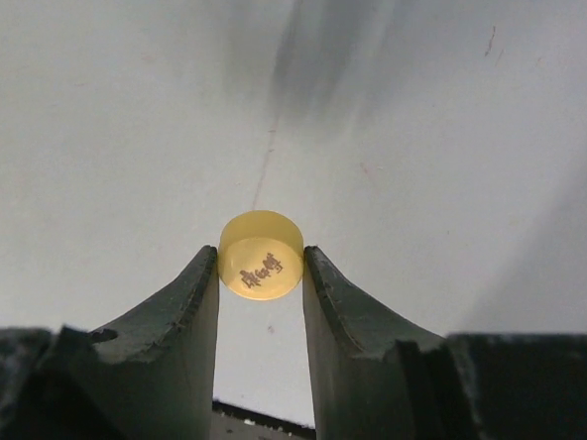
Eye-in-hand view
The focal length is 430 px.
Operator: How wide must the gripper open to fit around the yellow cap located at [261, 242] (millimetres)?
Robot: 27
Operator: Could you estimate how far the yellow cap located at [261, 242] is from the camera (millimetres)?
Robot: 130
